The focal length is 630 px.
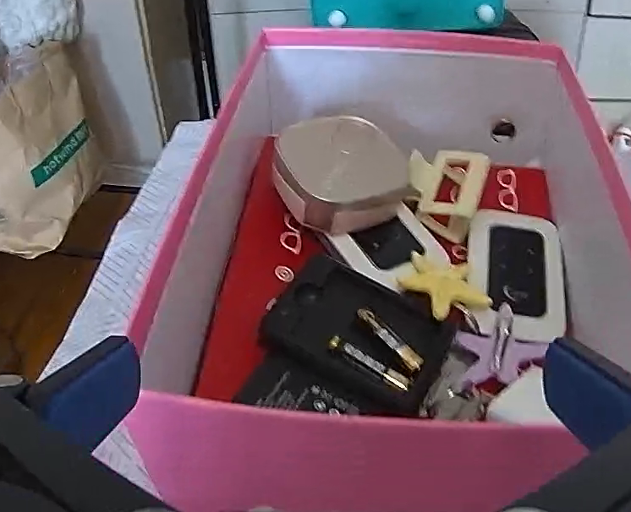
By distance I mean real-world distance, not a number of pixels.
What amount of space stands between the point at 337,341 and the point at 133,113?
1.20m

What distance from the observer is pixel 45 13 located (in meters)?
1.09

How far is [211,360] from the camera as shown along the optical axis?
308 millimetres

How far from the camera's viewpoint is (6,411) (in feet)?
0.27

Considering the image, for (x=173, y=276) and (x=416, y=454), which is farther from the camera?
(x=173, y=276)

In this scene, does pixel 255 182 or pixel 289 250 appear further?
pixel 255 182

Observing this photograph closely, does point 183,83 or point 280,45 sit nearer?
point 280,45

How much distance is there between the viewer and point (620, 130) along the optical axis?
4.050 feet

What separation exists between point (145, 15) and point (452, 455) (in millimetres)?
1223

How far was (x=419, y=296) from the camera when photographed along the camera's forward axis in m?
0.35

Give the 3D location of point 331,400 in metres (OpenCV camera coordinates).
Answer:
(0.007, 0.069, 0.297)

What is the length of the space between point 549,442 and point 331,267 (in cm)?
17.2

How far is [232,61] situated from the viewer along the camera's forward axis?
45.44 inches

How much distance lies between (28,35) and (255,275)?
1022 mm

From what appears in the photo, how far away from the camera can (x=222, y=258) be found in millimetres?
349

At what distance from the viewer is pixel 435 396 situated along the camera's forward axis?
306 mm

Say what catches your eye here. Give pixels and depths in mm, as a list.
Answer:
- dark screen [520, 274]: 360 mm
- cream hair clip [444, 189]: 397 mm
- yellow star clip [444, 284]: 336 mm
- beige case [338, 172]: 363 mm
- pink box [368, 451]: 203 mm
- black case [351, 341]: 316 mm

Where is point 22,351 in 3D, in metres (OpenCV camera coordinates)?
(-0.596, 0.204, 1.184)
